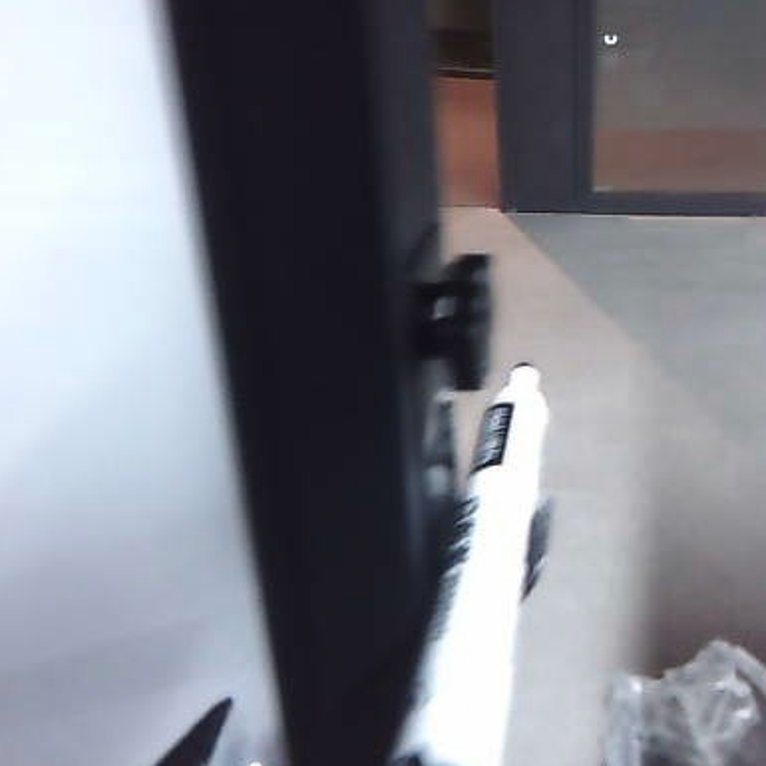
The Euclidean distance from the gripper fingertips to the post is 2.5 inches.
Judging by the wrist camera, the tool tip reaches alignment with the small black clip by moving up.
The separation between the fingertips and the marker pen measures 2.6 inches.
The small black clip appears at a camera distance of 5.7 inches.
